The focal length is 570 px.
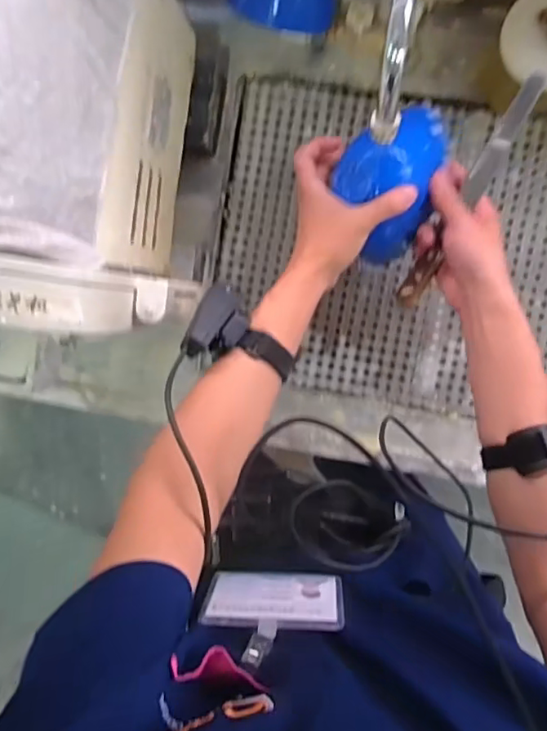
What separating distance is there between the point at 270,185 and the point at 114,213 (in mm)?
285

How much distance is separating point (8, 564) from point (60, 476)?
262mm

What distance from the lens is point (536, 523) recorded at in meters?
0.444

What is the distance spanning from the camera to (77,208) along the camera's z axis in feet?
1.610

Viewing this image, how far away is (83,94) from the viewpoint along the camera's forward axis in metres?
0.471

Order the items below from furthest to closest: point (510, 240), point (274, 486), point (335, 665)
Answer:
1. point (510, 240)
2. point (274, 486)
3. point (335, 665)

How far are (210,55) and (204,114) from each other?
64mm

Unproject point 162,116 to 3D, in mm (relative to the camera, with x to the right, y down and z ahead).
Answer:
(-116, -260, 595)

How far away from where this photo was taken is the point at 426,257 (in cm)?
58.1

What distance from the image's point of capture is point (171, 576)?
1.256 feet

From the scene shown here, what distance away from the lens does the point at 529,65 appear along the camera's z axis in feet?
2.002

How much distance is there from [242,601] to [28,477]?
4.576ft

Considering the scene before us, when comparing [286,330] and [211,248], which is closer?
[286,330]

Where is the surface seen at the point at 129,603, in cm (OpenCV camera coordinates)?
(-9.1, 15.0, 35.9)

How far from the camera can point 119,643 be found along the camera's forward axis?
335mm

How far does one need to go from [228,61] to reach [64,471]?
4.110ft

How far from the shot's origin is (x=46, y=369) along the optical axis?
65.2 cm

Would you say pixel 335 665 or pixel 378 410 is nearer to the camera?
pixel 335 665

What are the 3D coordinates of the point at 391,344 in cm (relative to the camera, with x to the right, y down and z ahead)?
(15.8, -2.8, 76.0)

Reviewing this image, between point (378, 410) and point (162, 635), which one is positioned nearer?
point (162, 635)

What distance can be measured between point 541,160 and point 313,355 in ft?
1.249

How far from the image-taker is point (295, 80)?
0.743m

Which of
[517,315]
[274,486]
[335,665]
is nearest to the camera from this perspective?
[335,665]
